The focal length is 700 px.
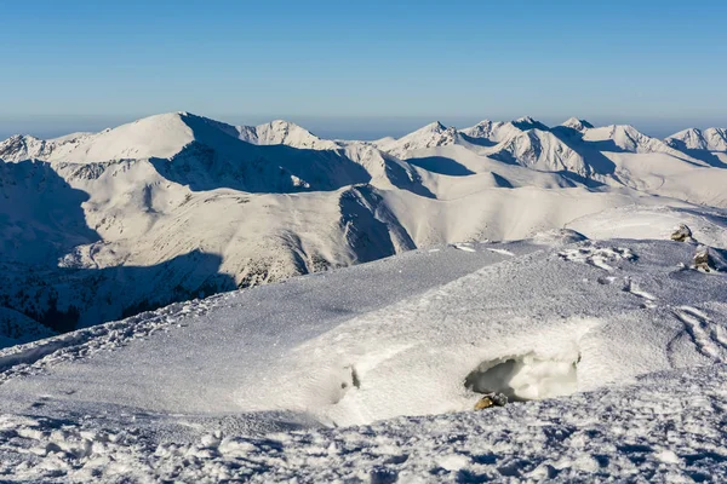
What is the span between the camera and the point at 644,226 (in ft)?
206

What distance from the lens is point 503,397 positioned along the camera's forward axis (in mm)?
22734

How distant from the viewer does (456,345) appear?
25.6 meters

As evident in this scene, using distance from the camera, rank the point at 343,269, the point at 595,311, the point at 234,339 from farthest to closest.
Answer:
the point at 343,269 > the point at 234,339 > the point at 595,311

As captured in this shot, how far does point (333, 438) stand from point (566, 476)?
6.03 meters

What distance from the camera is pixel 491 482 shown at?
527 inches

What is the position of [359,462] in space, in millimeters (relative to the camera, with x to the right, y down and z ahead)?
(-93, 4834, 15344)

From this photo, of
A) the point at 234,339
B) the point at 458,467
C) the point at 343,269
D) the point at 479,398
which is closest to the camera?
the point at 458,467

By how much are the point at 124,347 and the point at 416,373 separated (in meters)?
14.9

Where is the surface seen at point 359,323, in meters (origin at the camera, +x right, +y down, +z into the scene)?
(-0.19, 3.58, 30.75)

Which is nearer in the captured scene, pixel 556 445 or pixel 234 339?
pixel 556 445

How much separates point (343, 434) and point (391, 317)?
1317 cm

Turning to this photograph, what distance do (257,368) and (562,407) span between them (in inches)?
563

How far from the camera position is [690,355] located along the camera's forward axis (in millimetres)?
23438

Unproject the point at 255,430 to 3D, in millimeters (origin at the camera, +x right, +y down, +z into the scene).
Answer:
(-3462, 6015, 22406)

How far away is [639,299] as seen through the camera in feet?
95.0

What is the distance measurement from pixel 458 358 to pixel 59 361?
58.1 ft

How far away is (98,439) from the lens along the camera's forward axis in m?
20.1

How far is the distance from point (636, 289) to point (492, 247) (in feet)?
62.8

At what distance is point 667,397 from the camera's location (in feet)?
57.0

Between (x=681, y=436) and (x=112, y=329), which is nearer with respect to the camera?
(x=681, y=436)

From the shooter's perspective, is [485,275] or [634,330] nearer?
[634,330]

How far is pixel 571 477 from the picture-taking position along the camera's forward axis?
1312 cm
